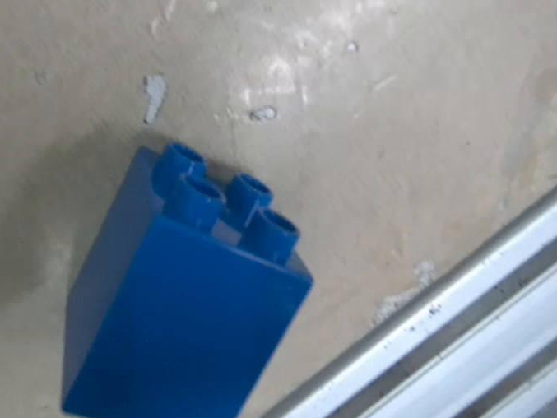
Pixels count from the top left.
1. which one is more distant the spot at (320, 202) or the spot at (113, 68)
The spot at (320, 202)
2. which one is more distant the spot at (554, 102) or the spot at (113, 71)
The spot at (554, 102)
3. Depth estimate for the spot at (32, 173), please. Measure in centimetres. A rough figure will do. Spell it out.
Eleven centimetres
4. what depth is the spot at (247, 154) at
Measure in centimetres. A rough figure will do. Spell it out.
Twelve centimetres
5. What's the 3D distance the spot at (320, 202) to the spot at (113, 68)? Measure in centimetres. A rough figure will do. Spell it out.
Five centimetres
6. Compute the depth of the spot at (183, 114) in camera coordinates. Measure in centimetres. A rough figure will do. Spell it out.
Eleven centimetres
